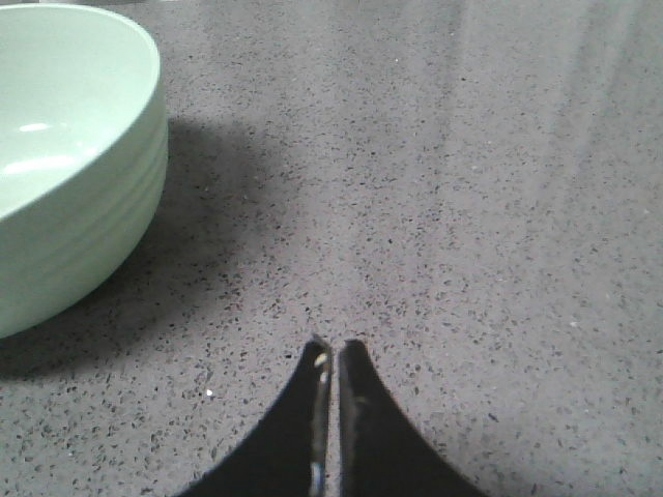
Q1. How much left-right adjustment before the fingers are lined up with the bowl seen at column 62, row 155? No need to be exact.
A1. Left 6 inches.

Q2. What depth would a depth sensor at the camera report for the bowl seen at column 62, row 155? No need to be exact.
A2. Roughly 12 inches.

